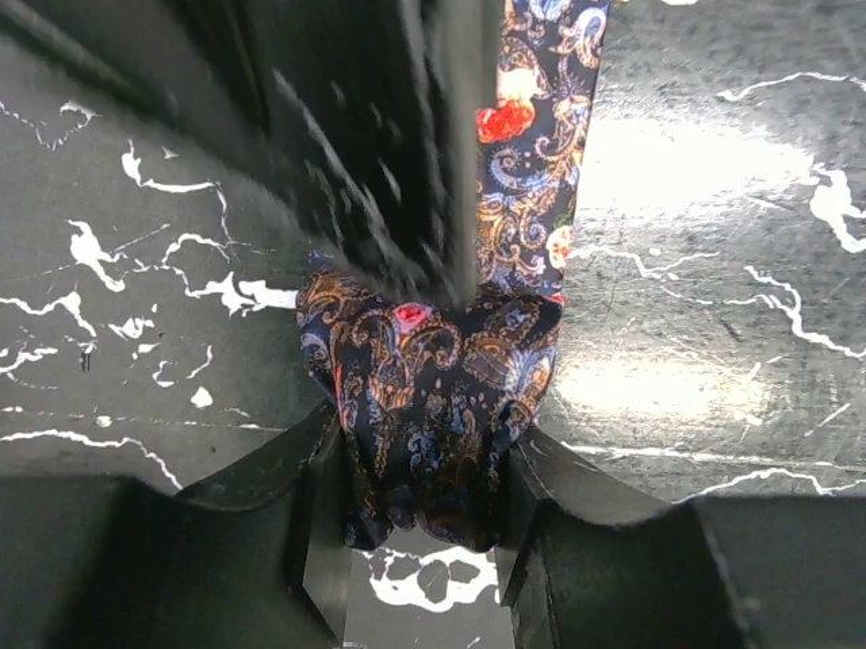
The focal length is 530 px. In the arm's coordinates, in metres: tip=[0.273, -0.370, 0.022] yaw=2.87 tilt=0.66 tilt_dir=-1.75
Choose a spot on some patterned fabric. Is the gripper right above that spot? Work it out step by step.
Patterned fabric: at (435, 388)
Going straight down, the gripper lands at: (428, 397)
Error right in the picture ~ 0.006 m
Error up in the picture ~ 0.017 m
Picture right, in the arm's axes = (cos(yaw), sin(yaw)) = (cos(2.87), sin(2.87)) = (-0.963, 0.268)
Picture up, in the arm's axes = (-sin(yaw), cos(yaw)) = (-0.268, -0.963)
Move = error right * picture right + error up * picture up = 0.006 * (-0.963, 0.268) + 0.017 * (-0.268, -0.963) = (-0.010, -0.015) m
New position = tip + move = (0.273, -0.370) + (-0.010, -0.015) = (0.263, -0.385) m
Length of the move = sqrt((-0.010)**2 + (-0.015)**2) = 0.018 m
Lined up (within 0.02 m)? 0.018 < 0.02, so yes
